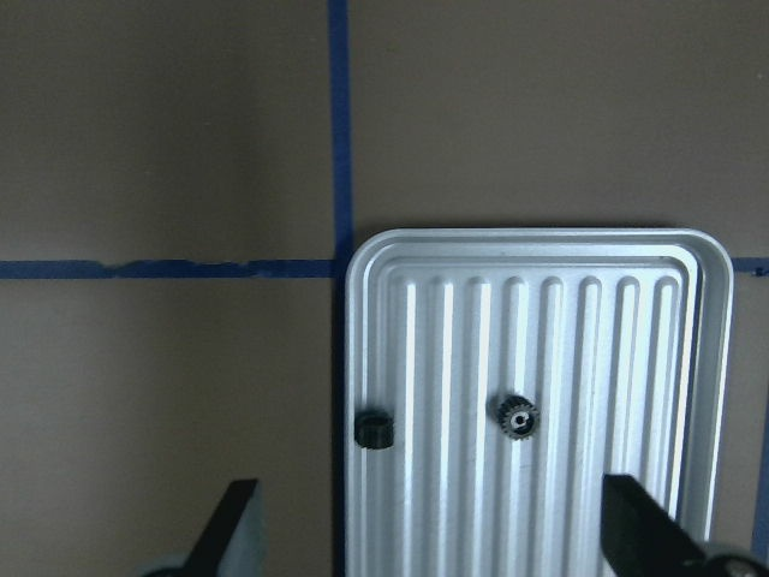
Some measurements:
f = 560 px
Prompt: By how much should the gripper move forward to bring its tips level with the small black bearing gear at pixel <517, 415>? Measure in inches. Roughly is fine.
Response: Approx. 5 inches

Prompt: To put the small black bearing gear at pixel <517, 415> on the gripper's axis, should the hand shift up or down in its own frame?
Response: Down

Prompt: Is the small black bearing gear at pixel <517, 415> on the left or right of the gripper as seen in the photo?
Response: Right

